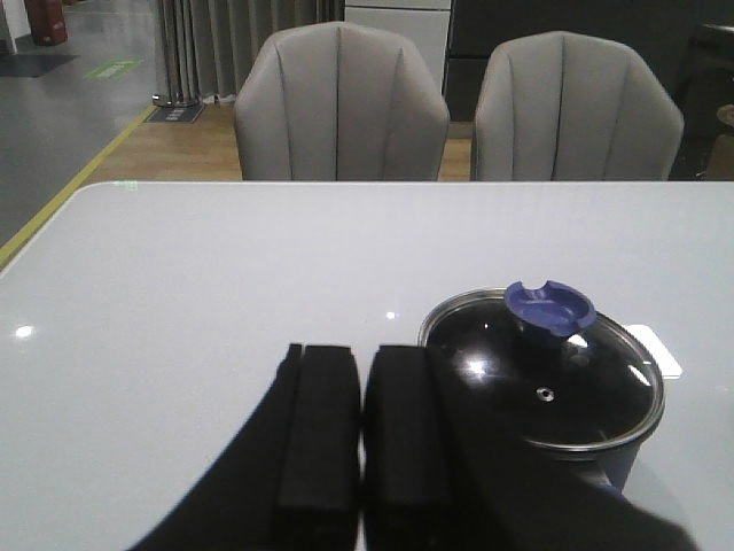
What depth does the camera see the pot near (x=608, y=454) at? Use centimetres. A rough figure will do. 35 cm
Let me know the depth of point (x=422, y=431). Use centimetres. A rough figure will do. 9 cm
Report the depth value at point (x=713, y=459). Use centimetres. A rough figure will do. 45 cm
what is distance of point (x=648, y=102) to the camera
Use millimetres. 1267 mm
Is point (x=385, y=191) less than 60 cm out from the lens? nope
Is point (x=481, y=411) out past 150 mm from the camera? nope
